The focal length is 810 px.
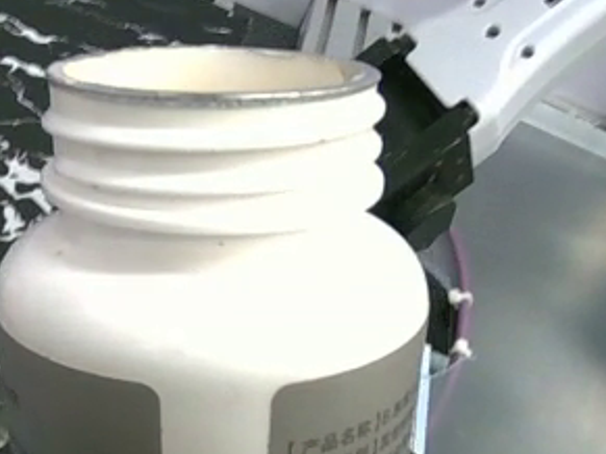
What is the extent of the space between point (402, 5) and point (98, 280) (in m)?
0.686

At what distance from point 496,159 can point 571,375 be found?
7.60 inches

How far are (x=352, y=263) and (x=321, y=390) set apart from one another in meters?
0.013

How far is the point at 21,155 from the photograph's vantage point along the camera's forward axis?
0.477m

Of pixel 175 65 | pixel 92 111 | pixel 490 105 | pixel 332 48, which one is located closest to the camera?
pixel 92 111

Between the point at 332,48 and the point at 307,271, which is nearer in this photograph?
the point at 307,271

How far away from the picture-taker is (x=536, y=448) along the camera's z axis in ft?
1.589

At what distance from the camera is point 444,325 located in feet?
1.688

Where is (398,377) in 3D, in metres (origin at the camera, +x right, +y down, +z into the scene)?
(0.010, 0.016, 0.085)

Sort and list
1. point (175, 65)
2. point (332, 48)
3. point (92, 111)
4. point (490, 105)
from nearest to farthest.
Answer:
point (92, 111), point (175, 65), point (490, 105), point (332, 48)

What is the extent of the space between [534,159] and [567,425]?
0.245m

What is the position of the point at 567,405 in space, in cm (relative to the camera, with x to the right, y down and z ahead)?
(16.6, 11.3, 51.8)

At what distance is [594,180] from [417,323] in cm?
64.9

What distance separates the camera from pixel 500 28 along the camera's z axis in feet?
1.274

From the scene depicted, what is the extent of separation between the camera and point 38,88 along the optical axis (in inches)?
20.38

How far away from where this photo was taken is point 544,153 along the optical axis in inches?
27.20

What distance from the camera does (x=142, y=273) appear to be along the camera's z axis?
76mm

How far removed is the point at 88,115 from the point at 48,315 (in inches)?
0.77

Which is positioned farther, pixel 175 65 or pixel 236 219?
pixel 175 65

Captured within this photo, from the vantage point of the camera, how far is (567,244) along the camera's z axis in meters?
0.625

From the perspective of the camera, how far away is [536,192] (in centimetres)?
65.0

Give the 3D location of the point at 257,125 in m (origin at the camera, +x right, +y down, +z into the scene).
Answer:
(-0.004, -0.009, 0.072)
